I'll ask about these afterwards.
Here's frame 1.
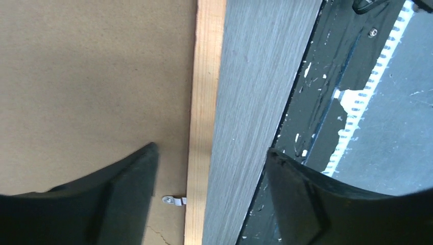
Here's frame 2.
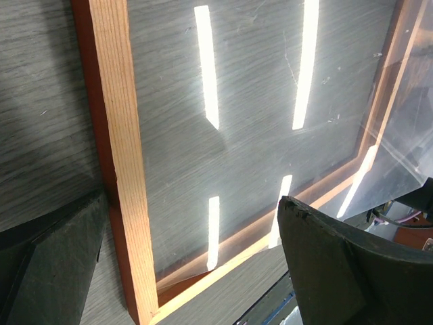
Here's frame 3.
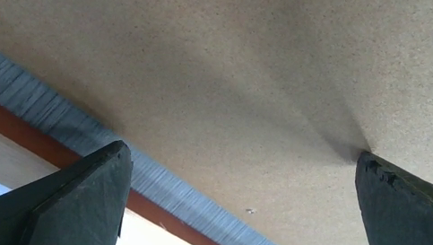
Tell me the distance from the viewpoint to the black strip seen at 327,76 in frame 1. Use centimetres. 28.0 cm.
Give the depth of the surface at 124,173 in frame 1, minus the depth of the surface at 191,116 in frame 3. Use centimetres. -4.6 cm.
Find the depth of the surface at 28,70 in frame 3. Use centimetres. 12.9 cm.
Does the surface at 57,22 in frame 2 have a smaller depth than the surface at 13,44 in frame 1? Yes.
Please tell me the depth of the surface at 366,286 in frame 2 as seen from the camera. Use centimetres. 7.5 cm.
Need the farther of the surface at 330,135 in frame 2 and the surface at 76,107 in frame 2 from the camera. The surface at 330,135 in frame 2.
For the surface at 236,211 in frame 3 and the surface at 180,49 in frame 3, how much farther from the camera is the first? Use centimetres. 8.9 cm.
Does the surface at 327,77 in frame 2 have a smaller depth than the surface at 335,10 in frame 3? No.
